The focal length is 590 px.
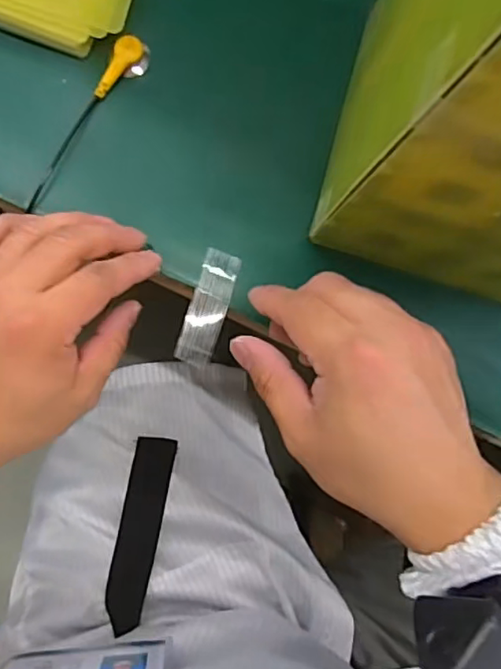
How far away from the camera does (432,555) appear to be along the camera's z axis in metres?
0.258

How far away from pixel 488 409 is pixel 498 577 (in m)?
0.143

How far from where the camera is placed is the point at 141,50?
13.64 inches

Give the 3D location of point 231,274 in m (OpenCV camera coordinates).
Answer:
(-0.013, -0.033, 0.345)

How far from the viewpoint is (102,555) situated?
442mm

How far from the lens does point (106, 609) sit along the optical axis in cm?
42.9

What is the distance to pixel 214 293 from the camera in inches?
13.40

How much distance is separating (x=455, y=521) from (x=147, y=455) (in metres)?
0.268

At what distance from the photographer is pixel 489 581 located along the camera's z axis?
9.49 inches

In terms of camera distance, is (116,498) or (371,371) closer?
(371,371)

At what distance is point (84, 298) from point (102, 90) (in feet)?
0.459

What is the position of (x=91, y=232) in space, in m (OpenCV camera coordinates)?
(-0.081, -0.050, 0.292)

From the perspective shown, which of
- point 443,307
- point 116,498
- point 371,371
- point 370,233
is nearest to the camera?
point 371,371

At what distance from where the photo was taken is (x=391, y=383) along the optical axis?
24.8cm

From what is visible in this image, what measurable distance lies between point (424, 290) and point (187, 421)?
8.94 inches

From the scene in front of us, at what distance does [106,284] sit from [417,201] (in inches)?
5.80

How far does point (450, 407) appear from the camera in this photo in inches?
10.38

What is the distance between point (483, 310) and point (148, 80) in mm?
242

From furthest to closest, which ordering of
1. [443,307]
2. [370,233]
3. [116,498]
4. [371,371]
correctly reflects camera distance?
[116,498], [443,307], [370,233], [371,371]

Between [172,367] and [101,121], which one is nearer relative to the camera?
[101,121]

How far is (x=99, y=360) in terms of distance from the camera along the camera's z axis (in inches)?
11.76

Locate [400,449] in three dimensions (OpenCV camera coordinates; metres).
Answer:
(0.060, 0.048, 0.251)

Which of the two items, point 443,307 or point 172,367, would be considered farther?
point 172,367
